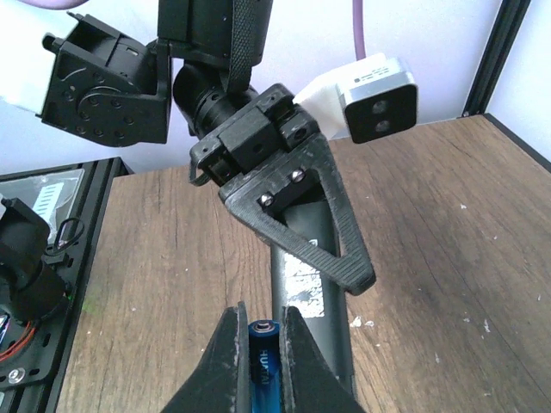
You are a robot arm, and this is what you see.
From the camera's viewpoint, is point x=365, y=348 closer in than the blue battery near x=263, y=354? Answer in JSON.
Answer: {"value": false}
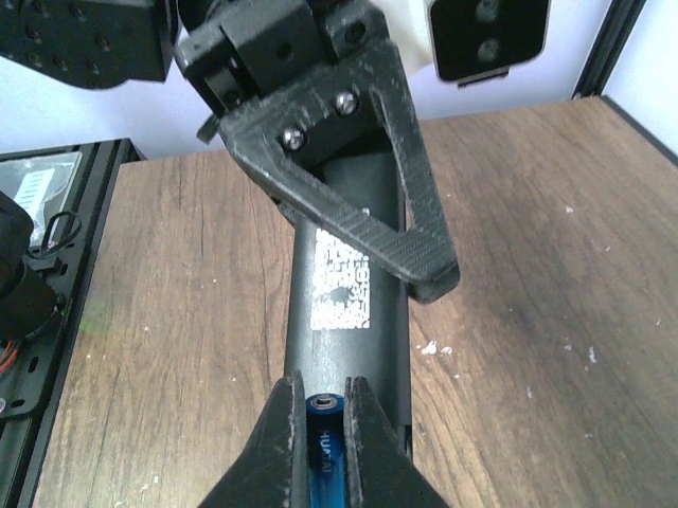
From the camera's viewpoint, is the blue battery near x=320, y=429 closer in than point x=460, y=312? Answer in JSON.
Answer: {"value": true}
